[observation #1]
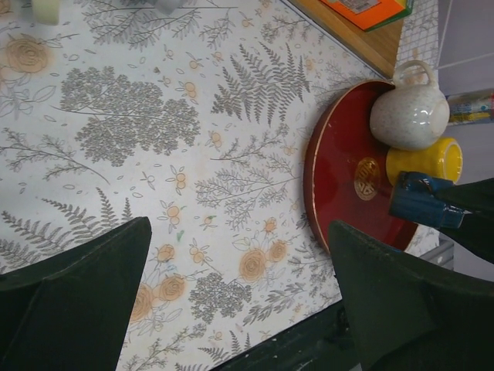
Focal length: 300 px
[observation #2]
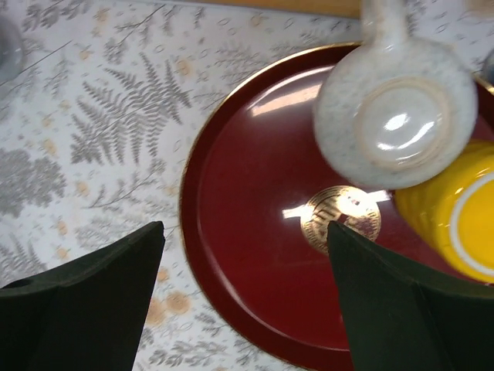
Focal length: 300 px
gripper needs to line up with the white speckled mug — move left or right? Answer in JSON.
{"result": "right"}
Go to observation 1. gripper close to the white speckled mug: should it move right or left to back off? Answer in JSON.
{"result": "left"}
